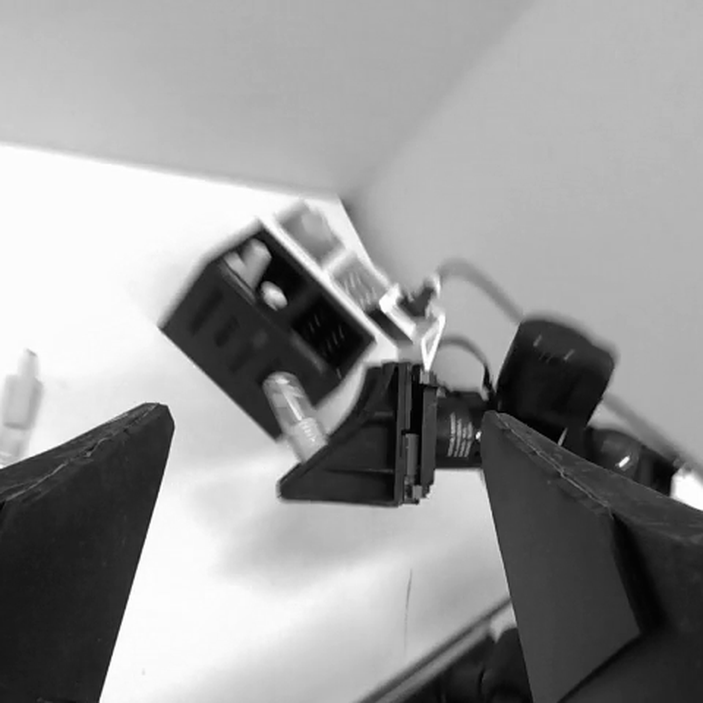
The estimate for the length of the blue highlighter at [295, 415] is 64 mm.
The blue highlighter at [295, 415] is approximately 27 mm in width.
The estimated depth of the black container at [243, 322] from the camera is 591 mm.
